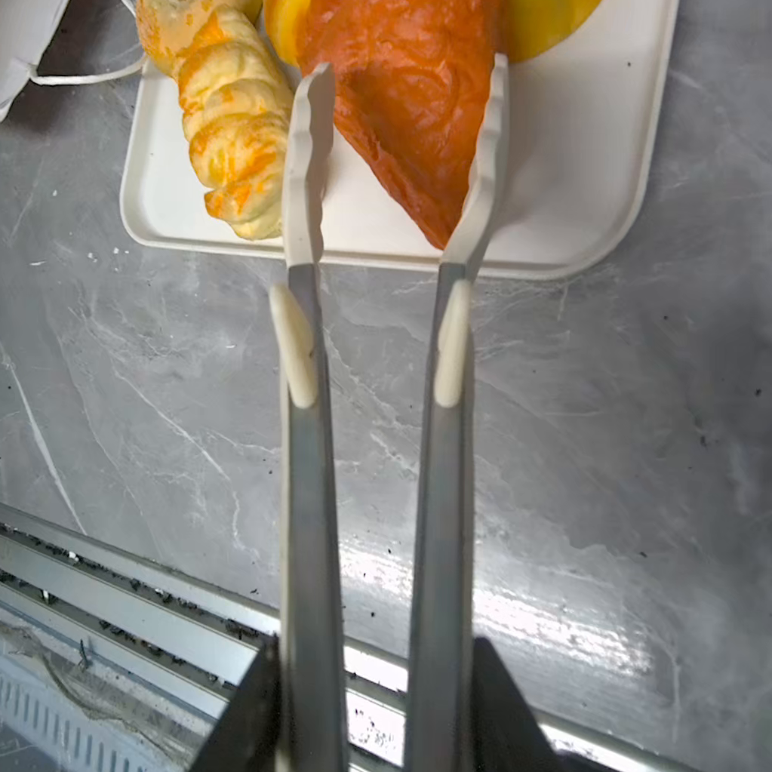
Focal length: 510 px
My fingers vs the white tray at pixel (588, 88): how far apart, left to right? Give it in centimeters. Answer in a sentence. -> The side offset from the fingertips to the white tray at pixel (588, 88) works out to 9.4 centimeters to the right.
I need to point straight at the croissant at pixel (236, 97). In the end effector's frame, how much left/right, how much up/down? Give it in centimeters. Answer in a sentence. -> Aligning the claw with the croissant at pixel (236, 97) in the gripper frame takes 6.3 centimeters to the left and 8.9 centimeters up.
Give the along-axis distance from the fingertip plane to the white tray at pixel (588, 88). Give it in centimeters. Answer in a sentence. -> In the pointing direction, the distance still to close between the jaws and the white tray at pixel (588, 88) is 18.2 centimeters.
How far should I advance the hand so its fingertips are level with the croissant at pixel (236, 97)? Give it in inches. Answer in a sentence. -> The axial distance from the jaws to the croissant at pixel (236, 97) is 8.4 inches.
